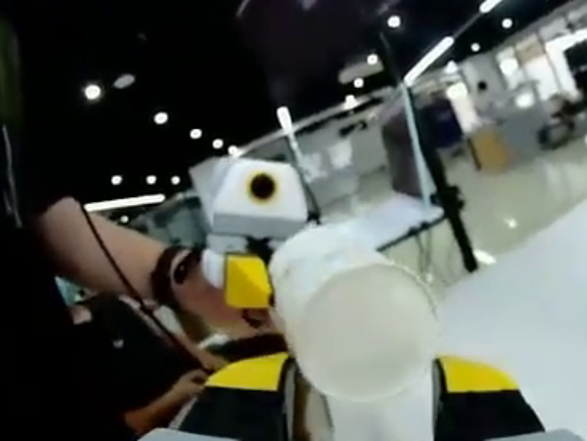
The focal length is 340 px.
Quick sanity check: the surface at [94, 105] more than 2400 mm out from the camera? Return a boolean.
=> true
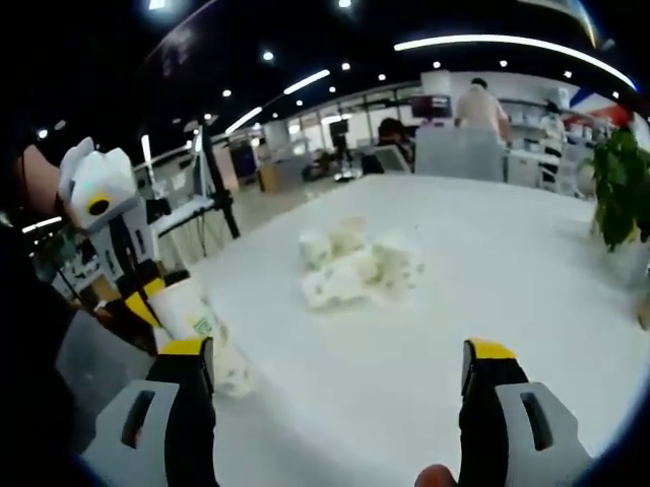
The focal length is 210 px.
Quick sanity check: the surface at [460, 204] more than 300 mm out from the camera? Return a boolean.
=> true
